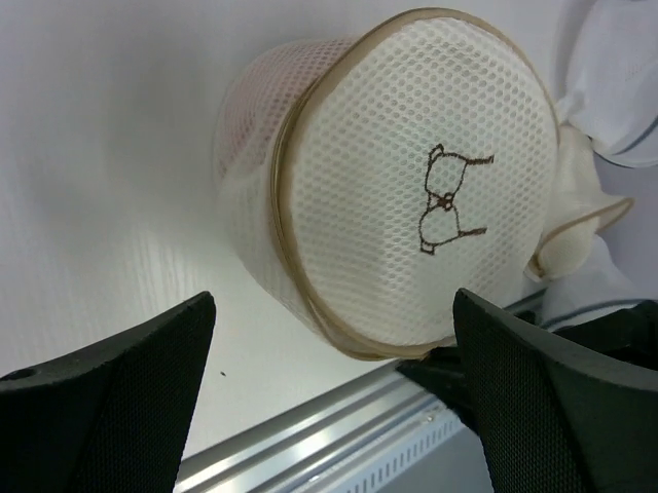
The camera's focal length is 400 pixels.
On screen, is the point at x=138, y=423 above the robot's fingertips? No
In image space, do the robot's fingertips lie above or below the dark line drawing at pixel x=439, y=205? Below
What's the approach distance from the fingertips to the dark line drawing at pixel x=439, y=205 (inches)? 1.9 in
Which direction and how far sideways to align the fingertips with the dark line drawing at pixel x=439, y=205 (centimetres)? Right: 4.9 cm
